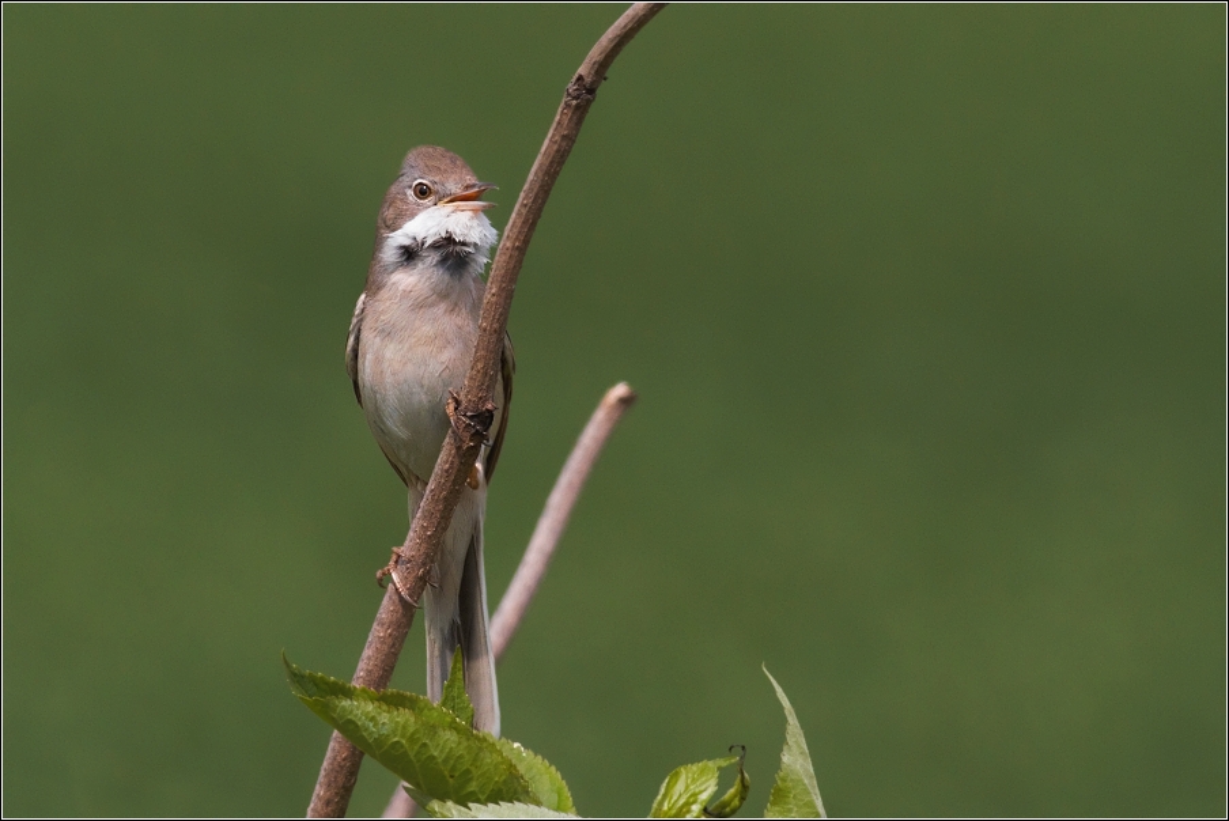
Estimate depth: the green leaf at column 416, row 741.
44.8cm
